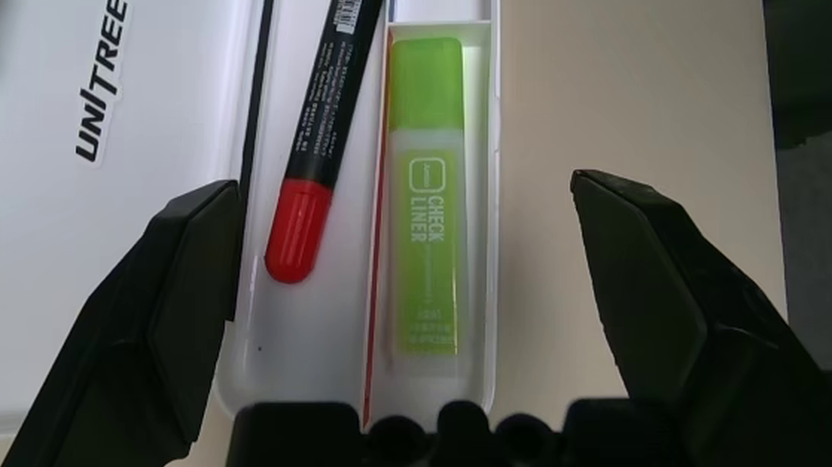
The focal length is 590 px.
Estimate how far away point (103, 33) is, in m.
0.176
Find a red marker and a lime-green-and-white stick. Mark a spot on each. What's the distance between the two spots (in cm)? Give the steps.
Red marker: pixel (328, 115), depth ≈ 20.0 cm
Lime-green-and-white stick: pixel (427, 203), depth ≈ 19.0 cm
Difference across the image ≈ 4.4 cm
Depth difference = 20.0 - 19.0 = 1.0 cm
Straight-line distance = √(difference across the image² + depth difference²) = √(4.4² + 1.0²) = 4.5 cm
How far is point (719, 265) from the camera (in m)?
0.083
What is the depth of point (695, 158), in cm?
19.1
